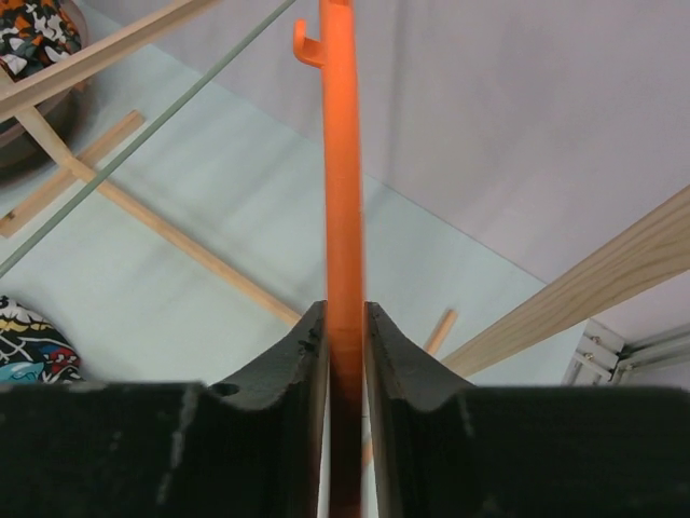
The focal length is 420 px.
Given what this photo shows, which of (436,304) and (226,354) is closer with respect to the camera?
(226,354)

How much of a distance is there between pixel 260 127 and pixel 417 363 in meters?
0.70

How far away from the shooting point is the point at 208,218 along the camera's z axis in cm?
64.2

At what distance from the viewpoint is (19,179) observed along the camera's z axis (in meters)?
0.64

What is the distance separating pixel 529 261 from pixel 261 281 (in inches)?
15.50

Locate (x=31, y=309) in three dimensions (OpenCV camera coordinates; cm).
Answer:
(-42.5, 7.1, 56.6)

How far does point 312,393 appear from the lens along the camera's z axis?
0.272ft

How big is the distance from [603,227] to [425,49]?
0.956 ft

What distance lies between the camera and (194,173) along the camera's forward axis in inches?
26.59

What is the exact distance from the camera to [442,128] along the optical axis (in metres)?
0.52

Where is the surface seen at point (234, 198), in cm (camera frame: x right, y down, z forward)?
(-17.4, -9.2, 66.0)

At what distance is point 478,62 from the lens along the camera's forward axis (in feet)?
1.39

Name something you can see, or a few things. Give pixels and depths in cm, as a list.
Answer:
- orange rod (342, 162): 12.0 cm

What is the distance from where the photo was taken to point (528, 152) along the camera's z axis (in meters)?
0.47

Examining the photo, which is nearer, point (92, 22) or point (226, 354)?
point (226, 354)

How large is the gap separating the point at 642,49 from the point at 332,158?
1.144 feet

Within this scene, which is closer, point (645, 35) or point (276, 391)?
point (276, 391)

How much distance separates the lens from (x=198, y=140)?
702 millimetres
